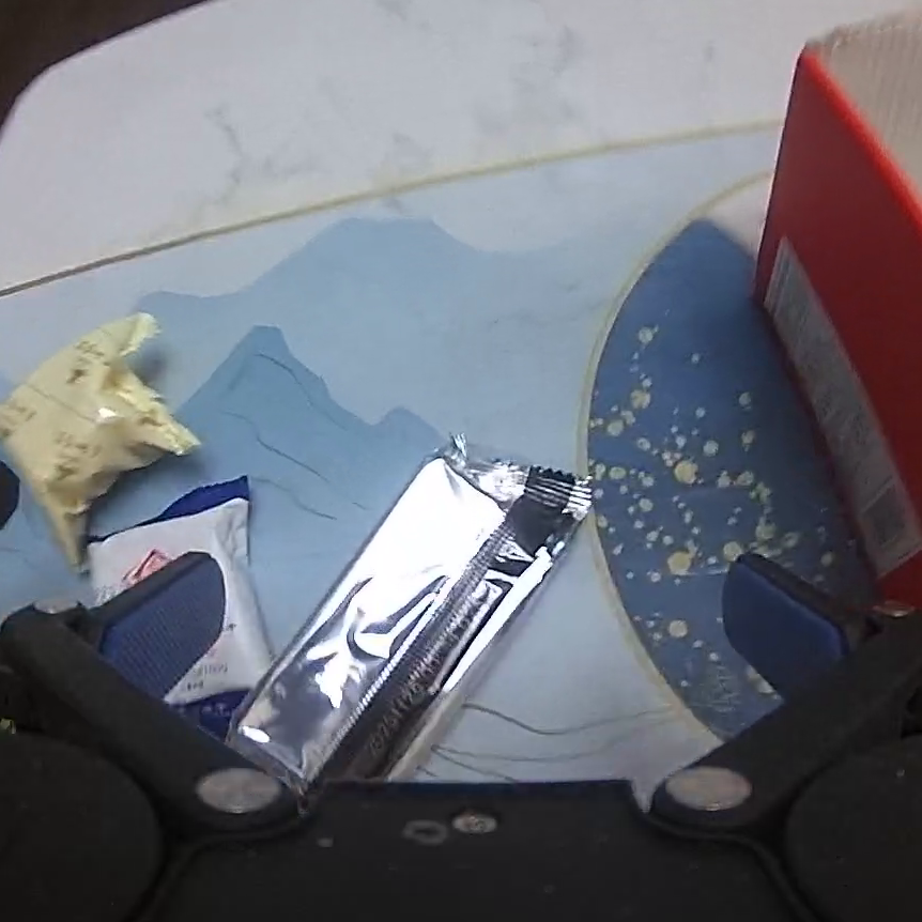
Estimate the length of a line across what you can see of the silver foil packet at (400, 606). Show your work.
Physical size ≈ 4.4 cm
Endpoints: (349, 567), (480, 666)
Size in the image = √((480 − 349)² + (666 − 567)²) = 164 px
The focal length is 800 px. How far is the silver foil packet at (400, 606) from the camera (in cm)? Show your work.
Depth = focal length × physical size ÷ size in the image = 800 × 4.4 ÷ 164 = 21.5 cm
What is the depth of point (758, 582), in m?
0.113
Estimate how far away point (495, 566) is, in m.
0.212
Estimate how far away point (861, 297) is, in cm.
18.1
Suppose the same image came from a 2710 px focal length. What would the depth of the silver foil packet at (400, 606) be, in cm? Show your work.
Depth = focal length × physical size ÷ size in the image = 2710 × 4.4 ÷ 164 = 72.7 cm
